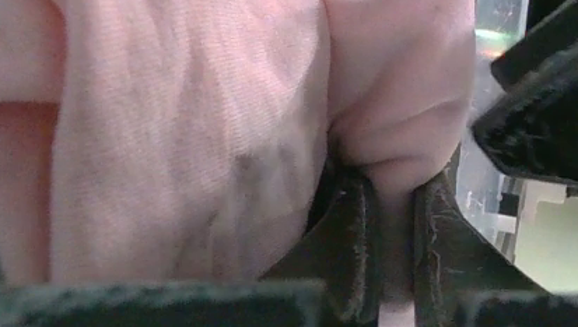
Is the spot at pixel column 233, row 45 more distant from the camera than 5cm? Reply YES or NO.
YES
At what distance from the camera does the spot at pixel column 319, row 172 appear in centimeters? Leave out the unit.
11.5
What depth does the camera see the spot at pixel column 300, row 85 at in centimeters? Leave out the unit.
10.6
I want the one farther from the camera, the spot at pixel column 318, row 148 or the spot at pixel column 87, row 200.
spot at pixel column 318, row 148
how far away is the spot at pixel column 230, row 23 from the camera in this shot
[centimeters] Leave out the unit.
9.1
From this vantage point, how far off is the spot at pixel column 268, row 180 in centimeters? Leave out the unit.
10.1
